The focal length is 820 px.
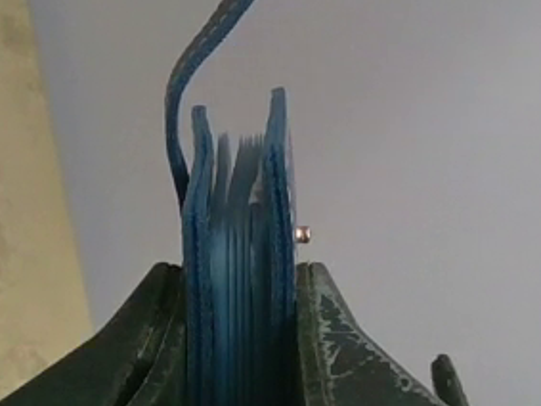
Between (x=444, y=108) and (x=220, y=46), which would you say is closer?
(x=444, y=108)

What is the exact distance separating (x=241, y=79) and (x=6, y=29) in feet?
0.81

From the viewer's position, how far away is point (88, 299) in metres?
0.85

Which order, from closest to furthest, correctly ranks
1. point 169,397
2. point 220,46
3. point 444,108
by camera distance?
point 169,397 < point 444,108 < point 220,46

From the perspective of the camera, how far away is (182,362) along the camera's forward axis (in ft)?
0.34

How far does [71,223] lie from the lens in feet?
2.80

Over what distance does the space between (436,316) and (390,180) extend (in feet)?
0.44

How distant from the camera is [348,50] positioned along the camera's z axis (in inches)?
31.33

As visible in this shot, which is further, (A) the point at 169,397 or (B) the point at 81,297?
(B) the point at 81,297

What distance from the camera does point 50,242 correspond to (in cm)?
81.5

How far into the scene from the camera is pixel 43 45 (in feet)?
2.92

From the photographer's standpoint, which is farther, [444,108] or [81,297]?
[81,297]

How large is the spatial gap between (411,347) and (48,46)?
495 millimetres

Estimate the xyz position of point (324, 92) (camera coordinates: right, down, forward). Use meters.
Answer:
(0.053, -0.109, 0.804)

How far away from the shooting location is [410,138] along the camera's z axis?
780mm

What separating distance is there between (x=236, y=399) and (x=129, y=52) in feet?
2.60

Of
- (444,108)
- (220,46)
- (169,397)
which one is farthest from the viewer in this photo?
(220,46)

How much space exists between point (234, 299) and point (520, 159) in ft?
2.23

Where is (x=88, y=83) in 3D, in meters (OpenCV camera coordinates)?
(-0.194, -0.129, 0.877)

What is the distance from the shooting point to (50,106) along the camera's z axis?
87.4 centimetres

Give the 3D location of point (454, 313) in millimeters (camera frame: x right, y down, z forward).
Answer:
(172, 101, 771)

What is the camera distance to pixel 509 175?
754mm

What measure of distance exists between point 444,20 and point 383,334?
303mm
